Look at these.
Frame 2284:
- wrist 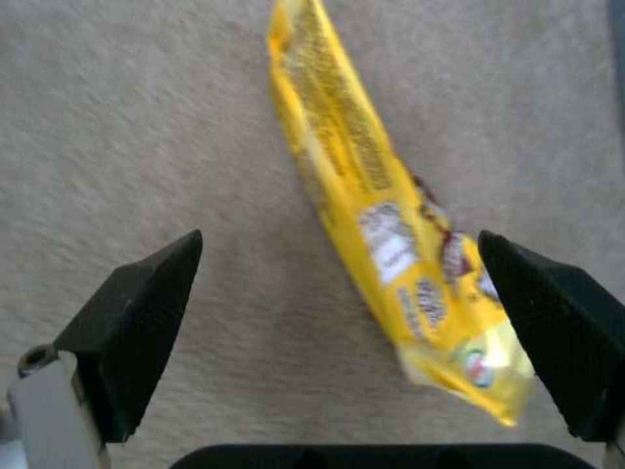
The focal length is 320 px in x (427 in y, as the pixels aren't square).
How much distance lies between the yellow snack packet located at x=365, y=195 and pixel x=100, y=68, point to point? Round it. About 14 cm.
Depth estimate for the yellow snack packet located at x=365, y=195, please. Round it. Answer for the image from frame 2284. About 16 cm.
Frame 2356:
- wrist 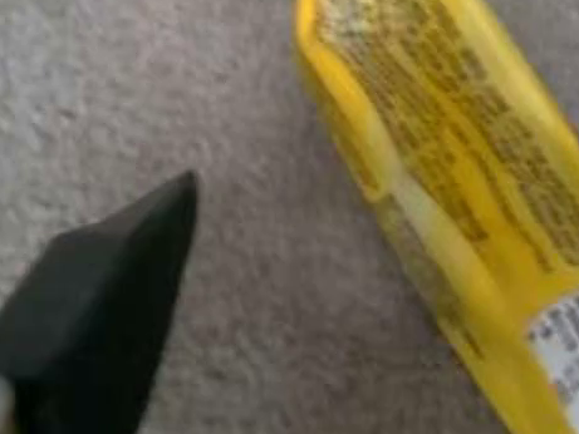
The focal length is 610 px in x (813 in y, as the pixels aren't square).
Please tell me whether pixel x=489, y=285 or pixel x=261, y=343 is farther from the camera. Pixel x=261, y=343.
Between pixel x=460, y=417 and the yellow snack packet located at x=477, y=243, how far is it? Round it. About 3 cm.
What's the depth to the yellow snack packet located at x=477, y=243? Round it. About 13 cm.
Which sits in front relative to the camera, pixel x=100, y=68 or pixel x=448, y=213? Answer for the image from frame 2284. Pixel x=100, y=68.
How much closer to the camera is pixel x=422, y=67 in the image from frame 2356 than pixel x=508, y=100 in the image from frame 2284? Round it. 14 cm.
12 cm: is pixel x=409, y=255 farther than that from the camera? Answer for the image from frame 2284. Yes.
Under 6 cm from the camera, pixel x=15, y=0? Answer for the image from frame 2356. No.
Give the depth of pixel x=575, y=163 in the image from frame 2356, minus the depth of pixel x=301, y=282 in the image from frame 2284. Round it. -6 cm.
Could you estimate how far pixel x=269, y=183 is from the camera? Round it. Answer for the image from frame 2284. About 17 cm.
